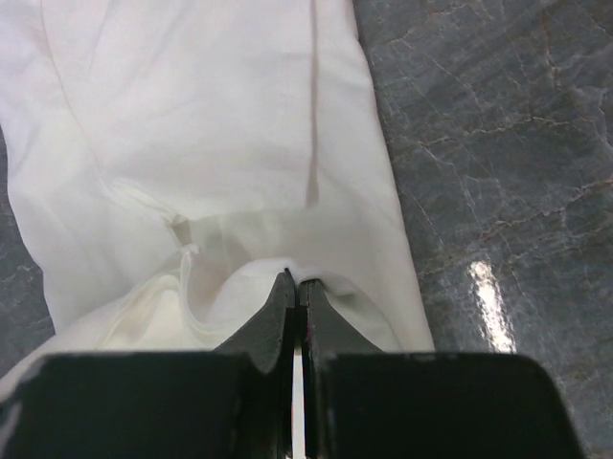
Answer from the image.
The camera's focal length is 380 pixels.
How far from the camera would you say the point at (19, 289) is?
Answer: Estimated at 289 millimetres.
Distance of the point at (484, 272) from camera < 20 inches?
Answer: yes
